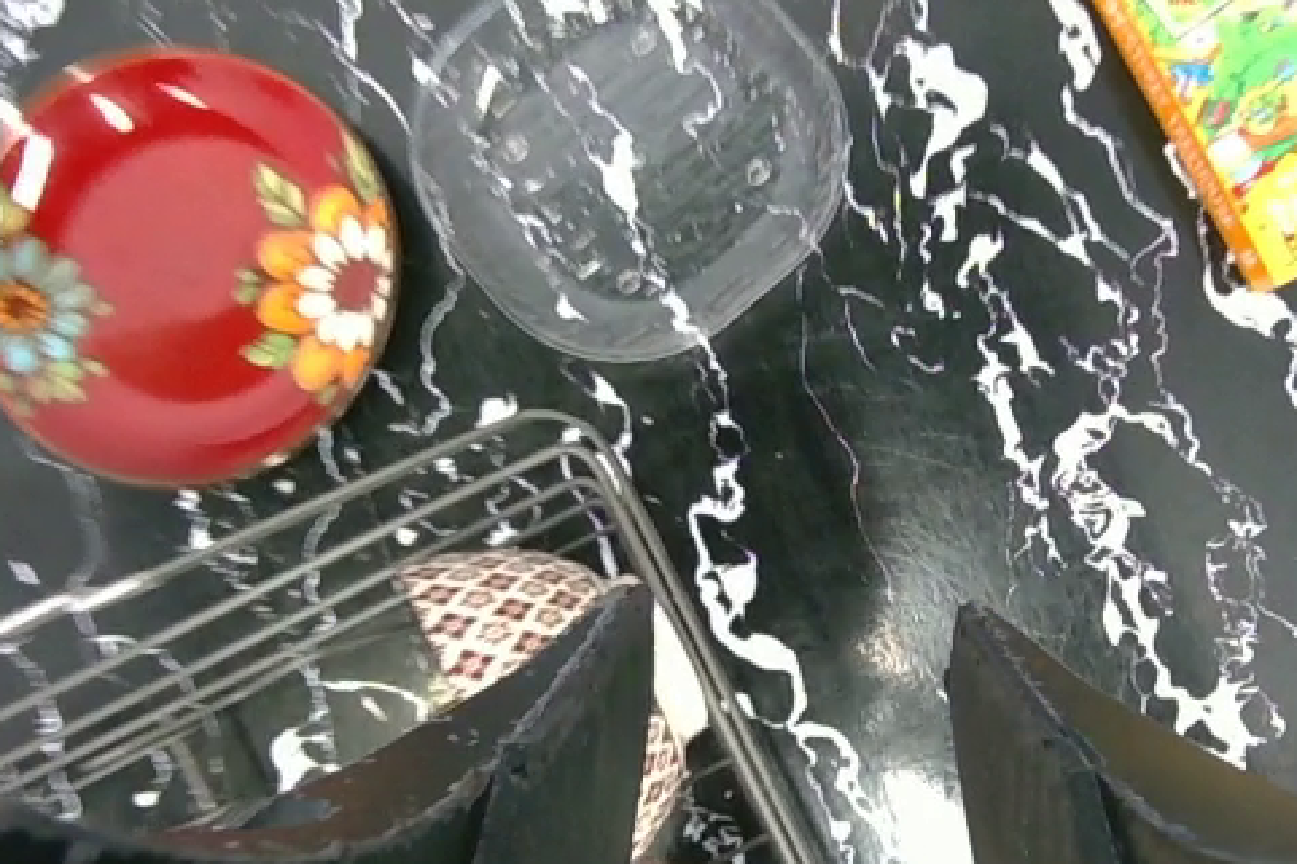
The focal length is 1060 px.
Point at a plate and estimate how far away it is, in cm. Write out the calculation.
Location: (176, 259)
Endpoints: (121, 480), (227, 57)
Apparent size = √((227 − 121)² + (480 − 57)²) = 436 px
True size ≈ 15.5 cm
Depth = focal length × true size / apparent size = 1060 × 15.5 / 436 = 37.7 cm
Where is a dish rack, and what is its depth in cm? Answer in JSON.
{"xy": [240, 628], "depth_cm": 38.7}
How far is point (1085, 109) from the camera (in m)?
0.393
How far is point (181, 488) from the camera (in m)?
0.388
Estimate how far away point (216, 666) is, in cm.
38.7
